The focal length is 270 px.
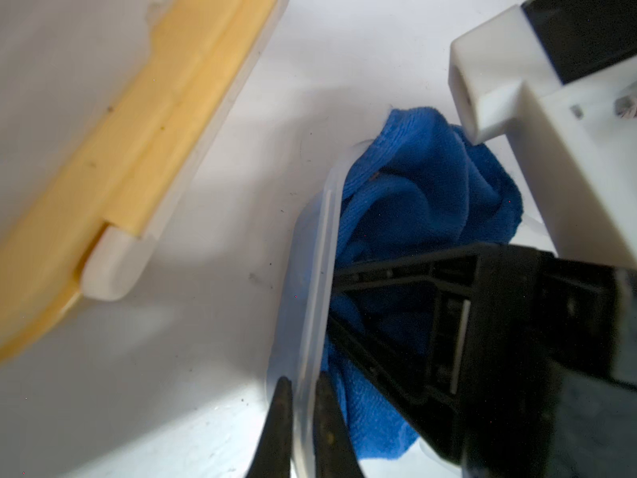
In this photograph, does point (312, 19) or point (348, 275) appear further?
point (312, 19)

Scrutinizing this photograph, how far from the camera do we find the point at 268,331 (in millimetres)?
138

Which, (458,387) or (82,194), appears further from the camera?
(458,387)

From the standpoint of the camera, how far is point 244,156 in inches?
5.76

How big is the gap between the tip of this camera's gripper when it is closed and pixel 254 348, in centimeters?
4.5

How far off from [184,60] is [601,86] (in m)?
0.111

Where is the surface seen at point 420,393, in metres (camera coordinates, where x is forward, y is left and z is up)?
(0.091, -0.033, -0.047)

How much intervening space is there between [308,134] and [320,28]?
3.36 inches

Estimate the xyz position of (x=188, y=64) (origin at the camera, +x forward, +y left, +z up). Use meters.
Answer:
(0.064, 0.033, 0.041)

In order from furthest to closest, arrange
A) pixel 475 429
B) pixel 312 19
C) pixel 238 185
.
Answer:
pixel 312 19 → pixel 238 185 → pixel 475 429

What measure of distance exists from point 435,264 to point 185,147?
80 mm

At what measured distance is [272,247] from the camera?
14.6cm

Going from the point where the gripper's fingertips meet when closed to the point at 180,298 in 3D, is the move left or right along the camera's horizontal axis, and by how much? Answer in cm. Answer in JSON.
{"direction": "left", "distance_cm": 5.7}

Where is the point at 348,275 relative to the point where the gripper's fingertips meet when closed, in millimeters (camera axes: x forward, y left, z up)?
(17, -19, 35)

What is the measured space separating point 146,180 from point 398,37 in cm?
25.7

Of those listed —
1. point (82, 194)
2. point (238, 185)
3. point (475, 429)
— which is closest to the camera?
point (82, 194)

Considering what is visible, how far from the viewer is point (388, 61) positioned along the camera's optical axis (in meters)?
0.223

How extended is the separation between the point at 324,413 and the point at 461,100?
0.352 ft

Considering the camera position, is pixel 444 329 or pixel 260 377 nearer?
pixel 444 329

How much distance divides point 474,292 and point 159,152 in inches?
3.56

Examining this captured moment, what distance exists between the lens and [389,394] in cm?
9.6

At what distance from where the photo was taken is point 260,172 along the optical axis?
0.149 meters

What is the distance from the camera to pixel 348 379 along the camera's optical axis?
0.113 meters

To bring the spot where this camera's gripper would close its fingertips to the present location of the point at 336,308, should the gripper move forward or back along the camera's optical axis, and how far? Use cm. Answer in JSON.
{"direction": "forward", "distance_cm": 2.9}

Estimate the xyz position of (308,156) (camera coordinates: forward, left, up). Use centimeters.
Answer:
(16.7, 0.7, 4.8)

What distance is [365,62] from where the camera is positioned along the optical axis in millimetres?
209

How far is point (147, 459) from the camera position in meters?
0.106
